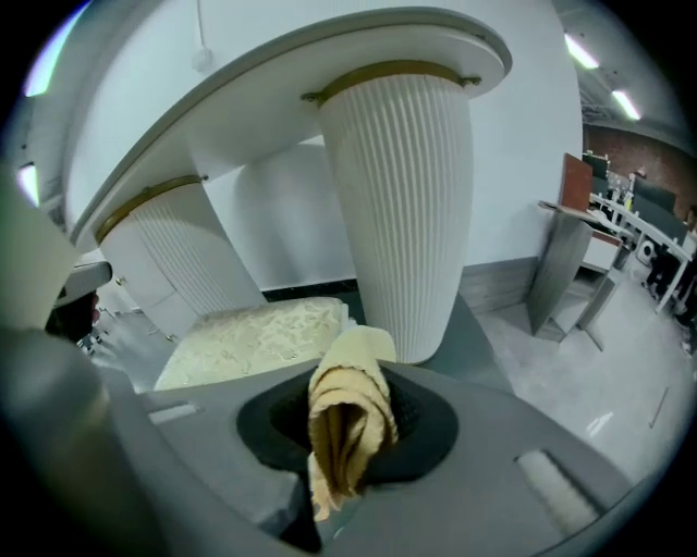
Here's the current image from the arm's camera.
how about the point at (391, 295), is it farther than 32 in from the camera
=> no
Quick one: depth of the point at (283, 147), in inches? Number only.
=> 19.0
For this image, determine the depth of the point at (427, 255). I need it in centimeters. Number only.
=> 26.4
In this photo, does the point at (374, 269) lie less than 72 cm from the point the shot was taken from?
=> yes
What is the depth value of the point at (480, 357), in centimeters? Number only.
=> 47.1
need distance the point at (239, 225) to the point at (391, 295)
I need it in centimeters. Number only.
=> 75.9
